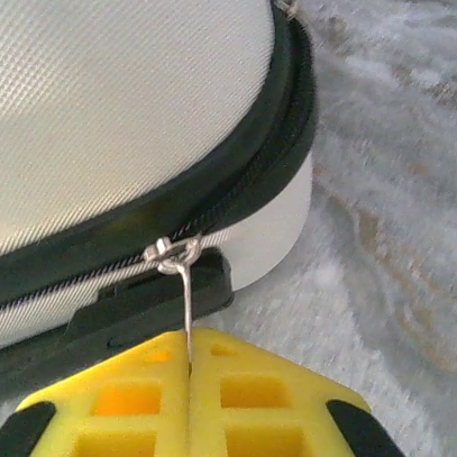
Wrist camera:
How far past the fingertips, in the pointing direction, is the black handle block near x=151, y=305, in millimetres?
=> 29
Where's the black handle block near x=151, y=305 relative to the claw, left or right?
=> left
